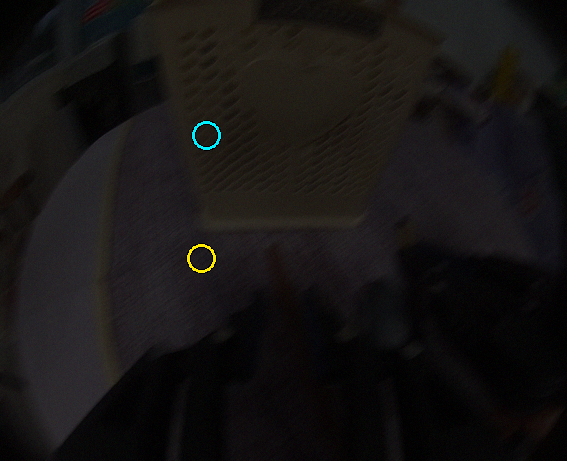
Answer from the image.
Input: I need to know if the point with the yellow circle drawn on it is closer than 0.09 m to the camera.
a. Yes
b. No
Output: b
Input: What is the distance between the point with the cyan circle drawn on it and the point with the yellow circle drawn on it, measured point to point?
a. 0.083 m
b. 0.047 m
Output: a
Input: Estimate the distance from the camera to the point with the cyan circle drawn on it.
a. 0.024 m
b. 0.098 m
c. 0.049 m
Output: b
